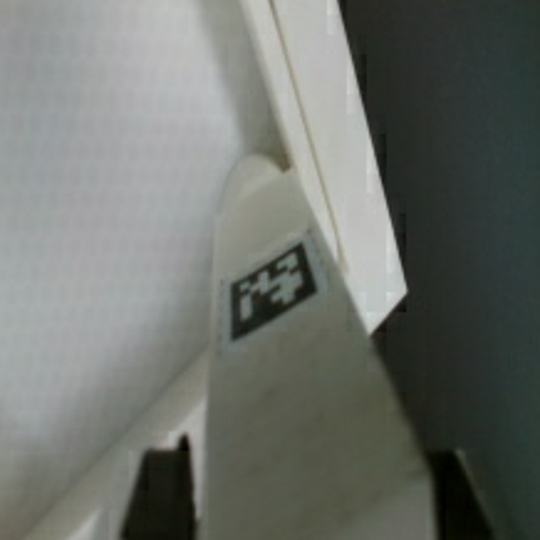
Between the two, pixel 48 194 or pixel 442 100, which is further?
pixel 442 100

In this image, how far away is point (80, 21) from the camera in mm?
155

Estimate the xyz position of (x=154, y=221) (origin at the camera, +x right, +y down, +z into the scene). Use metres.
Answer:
(-0.051, -0.012, 0.173)

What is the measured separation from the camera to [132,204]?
0.170 m

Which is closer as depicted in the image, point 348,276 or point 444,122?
point 348,276

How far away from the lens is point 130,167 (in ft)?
0.550

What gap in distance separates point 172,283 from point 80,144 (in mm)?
50

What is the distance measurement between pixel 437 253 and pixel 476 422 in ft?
0.221

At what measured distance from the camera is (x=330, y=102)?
0.492ft

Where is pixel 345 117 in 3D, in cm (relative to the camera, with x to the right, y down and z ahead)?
(2.9, -3.3, 15.2)

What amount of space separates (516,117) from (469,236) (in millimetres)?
40

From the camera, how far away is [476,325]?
215 mm

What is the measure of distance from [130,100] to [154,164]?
0.057 feet

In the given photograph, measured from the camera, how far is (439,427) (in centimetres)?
22.1

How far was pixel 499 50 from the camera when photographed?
0.623 feet

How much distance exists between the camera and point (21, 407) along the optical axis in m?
0.176

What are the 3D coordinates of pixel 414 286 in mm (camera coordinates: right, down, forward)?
(75, 5, 203)

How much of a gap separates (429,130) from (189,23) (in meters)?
0.116

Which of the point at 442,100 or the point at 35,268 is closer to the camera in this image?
the point at 35,268

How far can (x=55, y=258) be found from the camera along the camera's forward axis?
6.64 inches

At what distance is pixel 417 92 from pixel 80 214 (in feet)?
0.510
